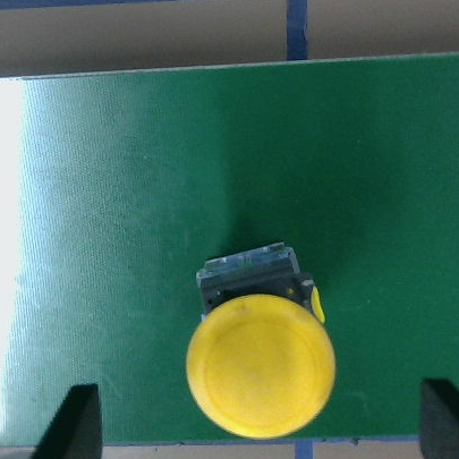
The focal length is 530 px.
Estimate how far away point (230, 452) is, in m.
0.304
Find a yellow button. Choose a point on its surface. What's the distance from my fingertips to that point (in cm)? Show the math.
Where the fingertips would meet: pixel (256, 392), depth ≈ 16.0 cm
Yellow button: pixel (262, 362), depth ≈ 14.8 cm
Forward = object depth - fingertip depth = 14.8 - 16.0 = -1.2 cm
Right of the fingertips ≈ 0.1 cm
Down from the fingertips ≈ -1.3 cm
Total distance = √(forward² + right² + down²) = √((-1.2)² + 0.1² + (-1.3)²) = 1.8 cm
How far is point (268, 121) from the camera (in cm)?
19.7
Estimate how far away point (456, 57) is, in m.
0.190
